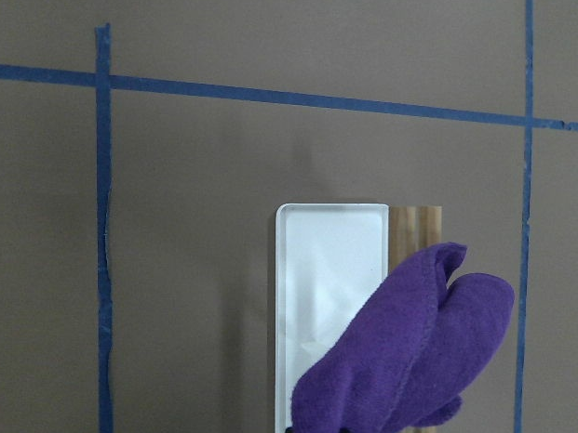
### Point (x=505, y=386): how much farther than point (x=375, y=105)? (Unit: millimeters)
63 mm.

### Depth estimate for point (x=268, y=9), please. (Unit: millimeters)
354 mm.

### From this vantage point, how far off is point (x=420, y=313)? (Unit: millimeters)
204 mm.

